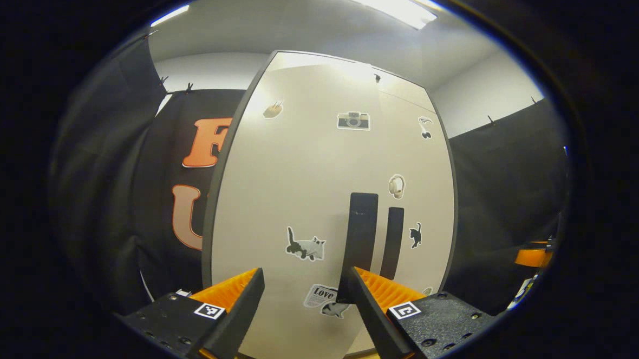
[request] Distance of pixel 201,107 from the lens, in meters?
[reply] 0.713 meters.
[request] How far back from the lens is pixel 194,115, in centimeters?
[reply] 68.6 centimeters.
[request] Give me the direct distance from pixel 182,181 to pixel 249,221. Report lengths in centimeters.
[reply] 61.7 centimeters.
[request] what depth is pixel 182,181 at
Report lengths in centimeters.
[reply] 59.0 centimeters.
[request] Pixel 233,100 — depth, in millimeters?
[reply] 780 millimeters.
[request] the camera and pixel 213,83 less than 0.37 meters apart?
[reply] No.
